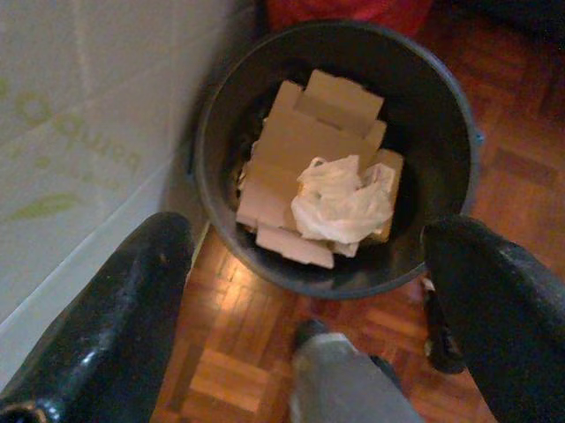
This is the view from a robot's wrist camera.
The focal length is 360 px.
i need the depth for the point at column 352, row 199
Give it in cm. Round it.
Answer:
About 47 cm.
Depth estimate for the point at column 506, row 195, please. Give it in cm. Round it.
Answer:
About 66 cm.
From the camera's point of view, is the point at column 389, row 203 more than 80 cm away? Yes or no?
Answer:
No.
